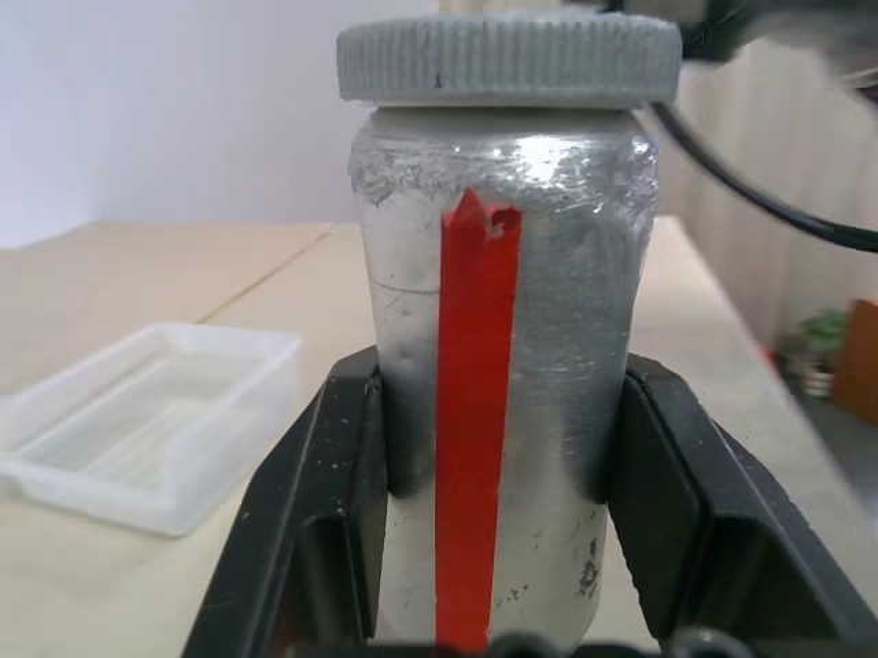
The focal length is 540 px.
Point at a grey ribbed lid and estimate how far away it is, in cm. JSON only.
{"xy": [509, 63], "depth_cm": 5.9}
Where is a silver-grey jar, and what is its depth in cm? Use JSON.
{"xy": [500, 413], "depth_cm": 7.1}
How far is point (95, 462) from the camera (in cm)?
25.1
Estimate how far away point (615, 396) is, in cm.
7.9
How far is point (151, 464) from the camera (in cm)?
25.0
